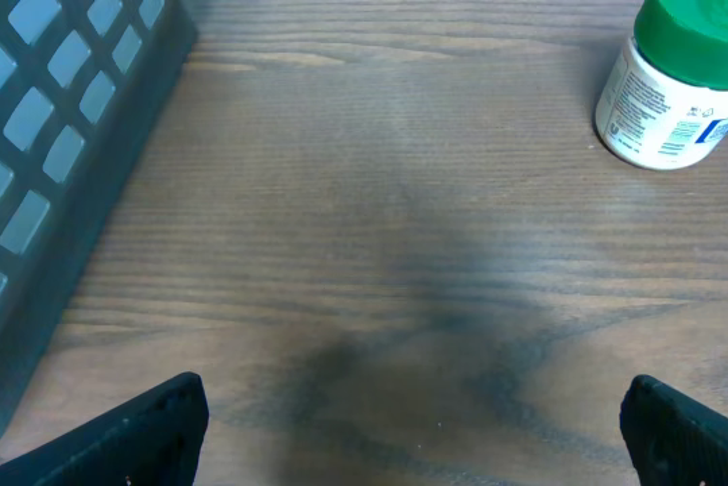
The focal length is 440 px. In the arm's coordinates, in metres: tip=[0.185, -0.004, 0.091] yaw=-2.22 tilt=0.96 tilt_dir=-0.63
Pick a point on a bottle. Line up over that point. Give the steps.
Bottle: at (708, 49)
Where the gripper would land: (416, 441)
Offset right in the image ≈ 0.123 m
Offset up in the image ≈ 0.140 m
Image right, in the arm's axes = (cos(yaw), sin(yaw)) = (cos(-2.22), sin(-2.22)) = (-0.605, -0.797)
Image up, in the arm's axes = (-sin(yaw), cos(yaw)) = (0.797, -0.605)
Move = offset right × image right + offset up × image up = 0.123 × (-0.605, -0.797) + 0.140 × (0.797, -0.605) = (0.037, -0.183) m
Goal = tip + move = (0.185, -0.004) + (0.037, -0.183) = (0.222, -0.187) m
Distance to move = √(0.037² + (-0.183)²) = 0.187 m
Lined up to begin with (within 0.02 m)? 0.187 ≥ 0.02, so no
